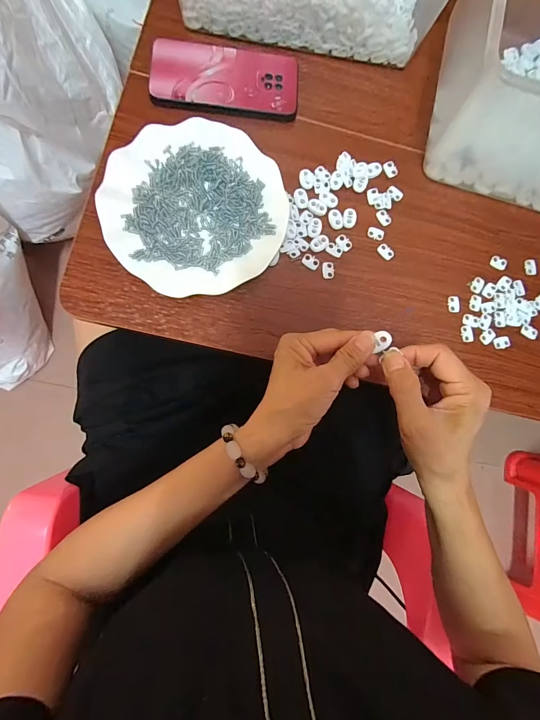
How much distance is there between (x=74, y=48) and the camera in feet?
1.793

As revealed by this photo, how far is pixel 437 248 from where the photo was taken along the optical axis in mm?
394

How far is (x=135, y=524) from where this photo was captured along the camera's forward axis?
0.272 m

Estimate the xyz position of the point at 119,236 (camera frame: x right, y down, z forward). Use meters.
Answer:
(-0.148, -0.122, 0.337)

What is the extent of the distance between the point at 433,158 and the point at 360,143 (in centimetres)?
8.7

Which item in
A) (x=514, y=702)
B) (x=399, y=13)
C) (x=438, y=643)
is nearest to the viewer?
(x=514, y=702)

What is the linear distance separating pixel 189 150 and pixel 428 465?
38.2 centimetres

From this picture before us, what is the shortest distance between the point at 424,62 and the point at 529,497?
97.5 centimetres

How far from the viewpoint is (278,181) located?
36.0 centimetres

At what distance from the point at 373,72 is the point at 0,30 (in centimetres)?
49.1

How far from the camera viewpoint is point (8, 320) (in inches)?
26.60

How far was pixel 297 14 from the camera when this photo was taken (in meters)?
0.375

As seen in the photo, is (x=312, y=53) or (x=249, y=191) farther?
(x=312, y=53)

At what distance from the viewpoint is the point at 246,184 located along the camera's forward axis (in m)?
0.364

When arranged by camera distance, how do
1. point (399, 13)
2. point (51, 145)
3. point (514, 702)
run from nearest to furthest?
point (514, 702) → point (399, 13) → point (51, 145)

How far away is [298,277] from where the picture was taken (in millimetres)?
372

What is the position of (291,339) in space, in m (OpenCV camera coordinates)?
(0.018, -0.017, 0.285)

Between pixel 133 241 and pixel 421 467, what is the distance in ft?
1.096

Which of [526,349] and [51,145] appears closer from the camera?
[526,349]

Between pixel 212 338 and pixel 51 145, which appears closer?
pixel 212 338

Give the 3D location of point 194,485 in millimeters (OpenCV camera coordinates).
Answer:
(-61, 102, 276)

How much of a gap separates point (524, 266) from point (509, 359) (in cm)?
11.5

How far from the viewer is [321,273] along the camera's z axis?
1.230 feet
